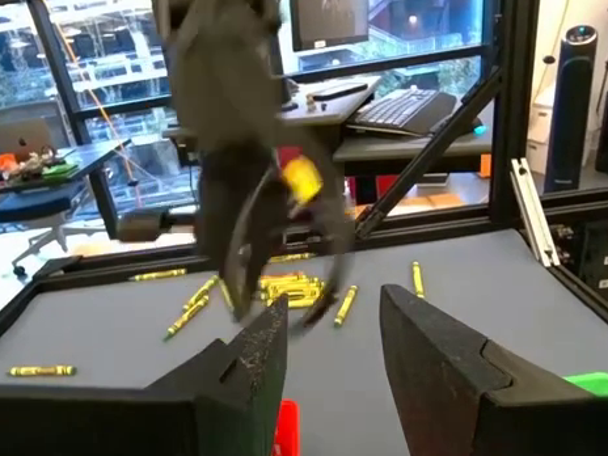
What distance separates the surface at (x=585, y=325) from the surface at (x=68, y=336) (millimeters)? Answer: The distance is about 601 millimeters.
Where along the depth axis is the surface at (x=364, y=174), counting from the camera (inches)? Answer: About 37.0 inches.
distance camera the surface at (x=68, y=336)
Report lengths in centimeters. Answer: It's about 53.2 centimeters away.
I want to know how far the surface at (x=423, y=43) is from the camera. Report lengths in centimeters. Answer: The depth is 339.6 centimeters.
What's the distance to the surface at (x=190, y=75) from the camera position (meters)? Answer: I'd say 0.230 meters.
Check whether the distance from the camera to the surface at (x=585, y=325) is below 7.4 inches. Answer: No.
